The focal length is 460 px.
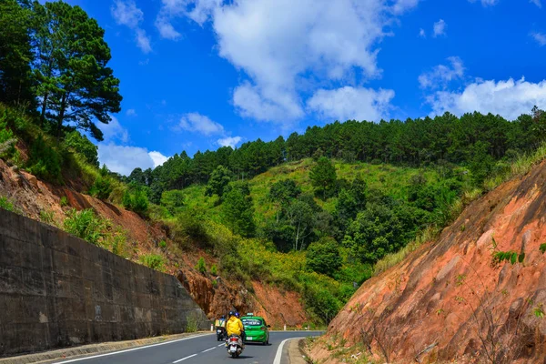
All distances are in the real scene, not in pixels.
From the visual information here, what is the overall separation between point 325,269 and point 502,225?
56388 mm

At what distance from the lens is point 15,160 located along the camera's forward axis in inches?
886

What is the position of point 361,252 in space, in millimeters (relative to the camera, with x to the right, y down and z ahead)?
(9556, 7596, 49312)

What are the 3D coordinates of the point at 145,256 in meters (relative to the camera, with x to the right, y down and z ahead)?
(-7.23, 4.19, 25.89)

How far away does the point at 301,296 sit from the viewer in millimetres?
54125

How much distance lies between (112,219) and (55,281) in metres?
16.9

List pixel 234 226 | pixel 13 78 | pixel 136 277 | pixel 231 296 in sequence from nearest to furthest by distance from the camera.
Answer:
pixel 136 277
pixel 13 78
pixel 231 296
pixel 234 226

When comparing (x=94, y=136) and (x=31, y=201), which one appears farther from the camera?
(x=94, y=136)

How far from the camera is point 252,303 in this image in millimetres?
43781

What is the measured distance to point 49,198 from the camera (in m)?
23.6

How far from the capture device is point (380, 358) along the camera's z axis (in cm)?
920

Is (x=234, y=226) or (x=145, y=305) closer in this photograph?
(x=145, y=305)

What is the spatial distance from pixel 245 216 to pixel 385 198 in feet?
81.6

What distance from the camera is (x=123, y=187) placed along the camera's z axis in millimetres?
35000

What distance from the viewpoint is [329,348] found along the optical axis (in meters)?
13.4

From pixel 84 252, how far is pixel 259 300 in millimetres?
33439

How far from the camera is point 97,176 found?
32.0 meters

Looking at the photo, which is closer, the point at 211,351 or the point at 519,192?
the point at 519,192

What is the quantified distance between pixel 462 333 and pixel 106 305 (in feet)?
41.5

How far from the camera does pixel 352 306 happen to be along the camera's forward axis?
632 inches

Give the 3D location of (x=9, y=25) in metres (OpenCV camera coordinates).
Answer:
(-14.01, -8.30, 24.34)

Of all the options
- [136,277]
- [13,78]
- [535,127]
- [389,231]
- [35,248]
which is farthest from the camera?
[389,231]

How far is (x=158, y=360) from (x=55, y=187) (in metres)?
16.5
